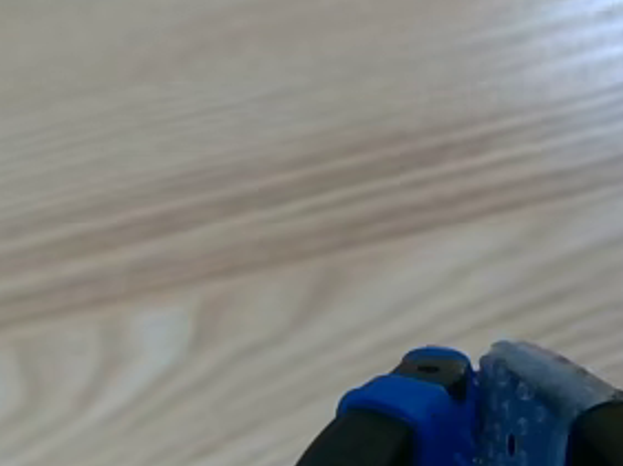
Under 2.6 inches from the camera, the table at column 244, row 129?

No.

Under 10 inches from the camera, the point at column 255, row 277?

Yes.

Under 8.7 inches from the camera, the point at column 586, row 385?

Yes.

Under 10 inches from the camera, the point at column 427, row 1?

Yes.

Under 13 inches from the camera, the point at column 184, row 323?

Yes.

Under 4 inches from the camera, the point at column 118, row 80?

No.

